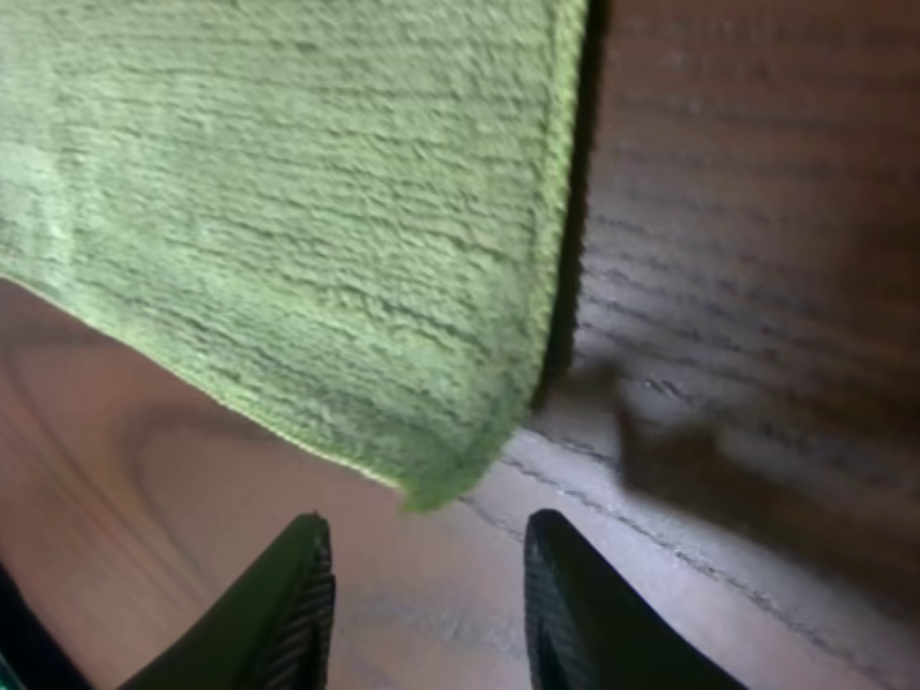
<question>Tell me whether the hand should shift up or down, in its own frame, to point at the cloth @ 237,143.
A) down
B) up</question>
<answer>B) up</answer>
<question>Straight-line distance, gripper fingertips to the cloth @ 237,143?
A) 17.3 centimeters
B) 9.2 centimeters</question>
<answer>B) 9.2 centimeters</answer>
